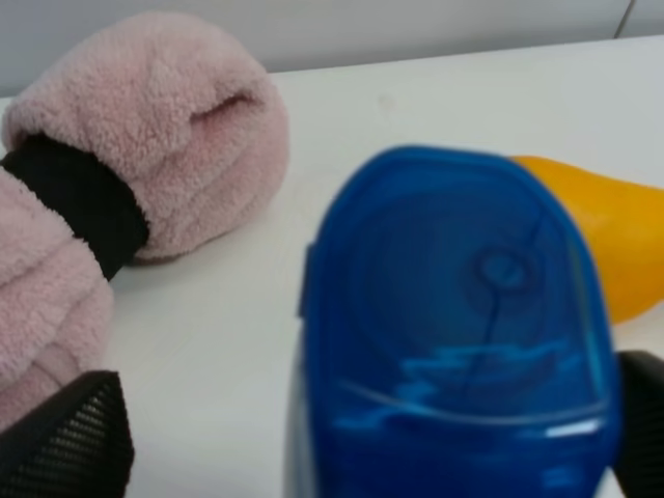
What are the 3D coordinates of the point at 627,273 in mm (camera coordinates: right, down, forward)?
(115, 11, 248)

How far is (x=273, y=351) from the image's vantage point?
0.802 ft

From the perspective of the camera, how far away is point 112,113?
0.232m

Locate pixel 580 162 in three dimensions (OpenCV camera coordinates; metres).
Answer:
(0.138, -0.046, 0.353)

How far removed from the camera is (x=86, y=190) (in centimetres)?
23.2

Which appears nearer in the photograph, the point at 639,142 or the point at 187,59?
the point at 187,59

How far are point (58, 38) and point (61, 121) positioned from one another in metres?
0.138

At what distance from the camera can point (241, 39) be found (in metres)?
0.380

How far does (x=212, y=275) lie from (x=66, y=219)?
0.210 ft

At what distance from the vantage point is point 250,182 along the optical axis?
0.281 metres

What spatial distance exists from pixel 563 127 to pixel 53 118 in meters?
0.278

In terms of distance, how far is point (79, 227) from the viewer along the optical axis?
0.750ft

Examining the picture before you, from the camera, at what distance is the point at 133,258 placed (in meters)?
0.268

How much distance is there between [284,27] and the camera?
1.261 feet

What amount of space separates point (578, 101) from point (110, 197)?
0.291 meters

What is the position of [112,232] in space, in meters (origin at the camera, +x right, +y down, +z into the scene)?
(-0.083, -0.004, 0.240)

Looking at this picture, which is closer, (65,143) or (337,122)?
(65,143)

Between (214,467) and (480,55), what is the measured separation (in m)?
0.324

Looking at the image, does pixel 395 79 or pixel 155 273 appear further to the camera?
pixel 395 79

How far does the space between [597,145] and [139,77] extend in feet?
0.846

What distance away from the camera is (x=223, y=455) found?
0.214 meters
